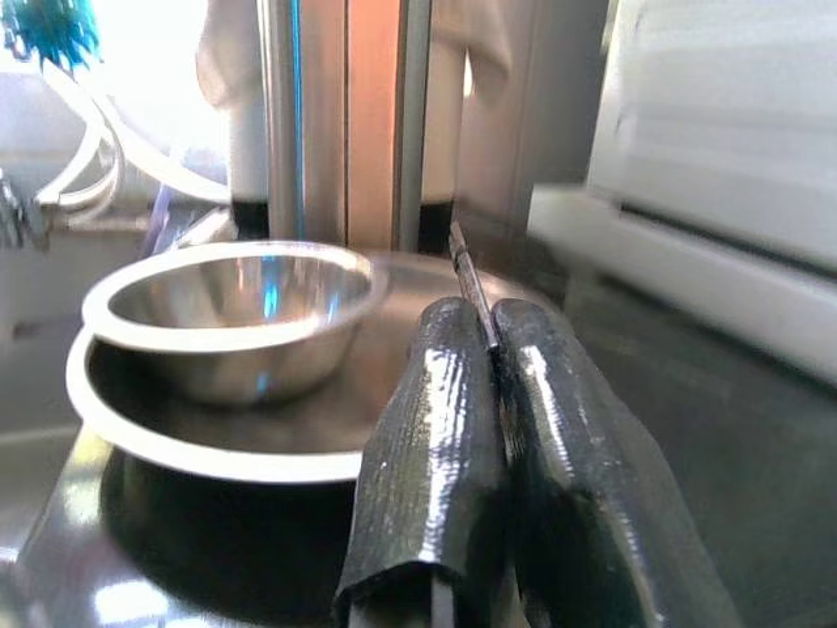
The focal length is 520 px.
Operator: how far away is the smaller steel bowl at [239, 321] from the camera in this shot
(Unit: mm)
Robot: 247 mm.
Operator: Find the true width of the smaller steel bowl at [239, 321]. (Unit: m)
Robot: 0.096 m.
